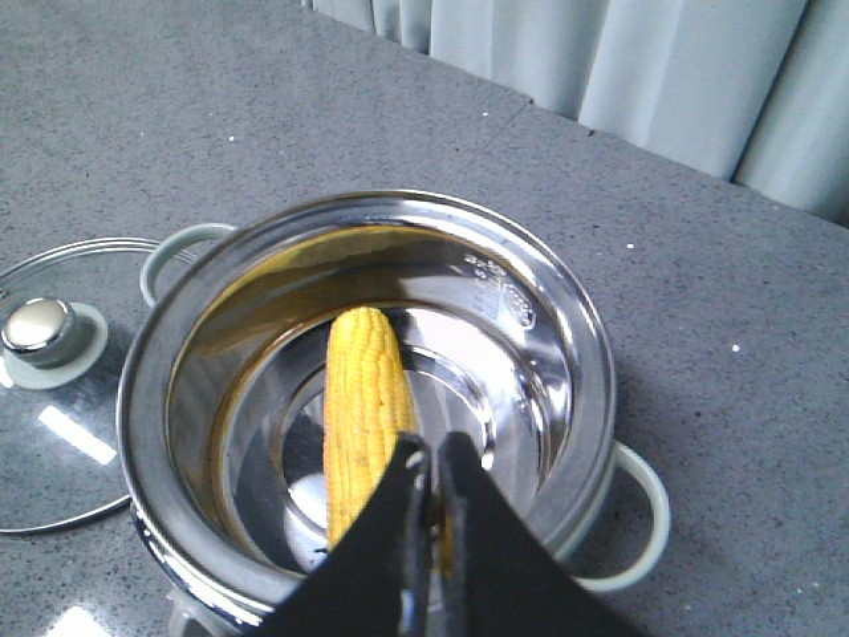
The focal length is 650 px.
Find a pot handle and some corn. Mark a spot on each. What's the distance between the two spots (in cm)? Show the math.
Pot handle: at (199, 232), depth: about 38.8 cm
Corn: at (366, 392), depth: about 35.9 cm
Gap across the image: about 13.7 cm
Depth gap = 38.8 - 35.9 = 2.9 cm
Total distance = sqrt(gap across the image^2 + depth gap^2) = sqrt(13.7^2 + 2.9^2) = 14.0 cm
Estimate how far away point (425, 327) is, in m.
0.430
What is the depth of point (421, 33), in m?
0.698
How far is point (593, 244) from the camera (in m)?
0.537
